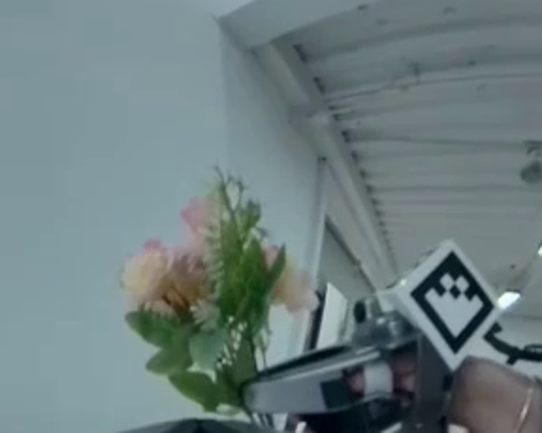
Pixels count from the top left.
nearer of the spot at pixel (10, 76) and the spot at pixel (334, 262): The spot at pixel (10, 76).
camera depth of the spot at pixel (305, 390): 19 cm.
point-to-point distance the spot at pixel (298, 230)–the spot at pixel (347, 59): 102 cm.
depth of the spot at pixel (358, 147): 228 cm.
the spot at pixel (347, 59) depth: 162 cm.
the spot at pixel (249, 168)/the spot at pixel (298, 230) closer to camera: The spot at pixel (249, 168).
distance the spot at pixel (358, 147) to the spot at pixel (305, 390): 229 cm.
